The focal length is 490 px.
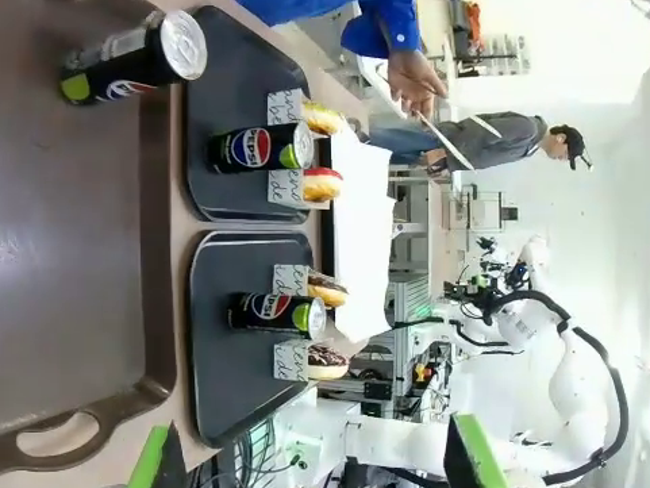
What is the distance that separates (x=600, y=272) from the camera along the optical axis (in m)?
4.526

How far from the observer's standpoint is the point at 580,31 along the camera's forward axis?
3.474 meters

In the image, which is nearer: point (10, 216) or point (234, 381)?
point (10, 216)

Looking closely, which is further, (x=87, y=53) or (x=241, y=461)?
(x=241, y=461)

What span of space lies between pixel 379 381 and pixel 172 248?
2.558 m

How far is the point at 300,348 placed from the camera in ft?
2.276

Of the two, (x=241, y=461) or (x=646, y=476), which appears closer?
(x=241, y=461)

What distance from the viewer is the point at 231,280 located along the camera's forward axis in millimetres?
600

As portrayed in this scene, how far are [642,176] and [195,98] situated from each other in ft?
15.844

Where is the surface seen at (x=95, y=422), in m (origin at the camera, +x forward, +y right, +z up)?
(0.365, -0.197, -0.149)

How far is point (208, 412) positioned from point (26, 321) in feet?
0.928

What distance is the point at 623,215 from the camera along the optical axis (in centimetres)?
446.3

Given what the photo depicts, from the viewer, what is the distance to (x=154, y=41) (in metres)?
0.296

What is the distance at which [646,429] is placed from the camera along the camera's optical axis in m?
3.533

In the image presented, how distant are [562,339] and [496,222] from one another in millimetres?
3392

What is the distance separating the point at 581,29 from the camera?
3453 mm

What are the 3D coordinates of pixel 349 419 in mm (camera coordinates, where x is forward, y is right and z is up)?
(1163, 63, -437)

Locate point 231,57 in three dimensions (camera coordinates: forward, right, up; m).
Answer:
(0.597, -0.118, 0.244)

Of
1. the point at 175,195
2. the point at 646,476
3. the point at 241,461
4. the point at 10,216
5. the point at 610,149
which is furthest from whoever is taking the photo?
the point at 610,149

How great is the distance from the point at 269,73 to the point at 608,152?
4.857 metres

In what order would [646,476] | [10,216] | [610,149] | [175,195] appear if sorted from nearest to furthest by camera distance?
[10,216] < [175,195] < [646,476] < [610,149]

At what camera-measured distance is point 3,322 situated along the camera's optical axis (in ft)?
0.968

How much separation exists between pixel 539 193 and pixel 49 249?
505.2 cm
